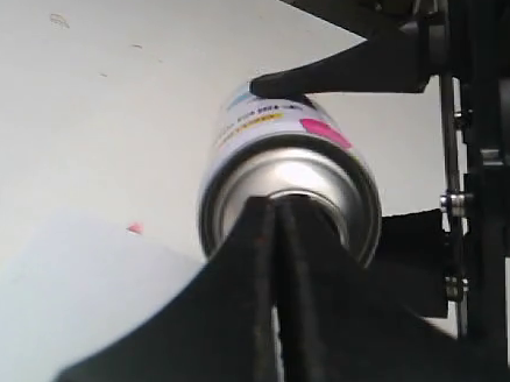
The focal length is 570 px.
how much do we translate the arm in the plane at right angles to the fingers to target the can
0.1 centimetres left, 0.9 centimetres up
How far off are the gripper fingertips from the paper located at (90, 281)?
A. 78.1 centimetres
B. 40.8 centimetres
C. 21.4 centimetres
C. 21.4 centimetres
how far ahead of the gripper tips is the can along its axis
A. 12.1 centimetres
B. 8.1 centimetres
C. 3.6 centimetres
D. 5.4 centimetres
C. 3.6 centimetres
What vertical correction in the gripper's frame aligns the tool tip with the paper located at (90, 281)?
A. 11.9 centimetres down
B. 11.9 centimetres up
A. 11.9 centimetres down
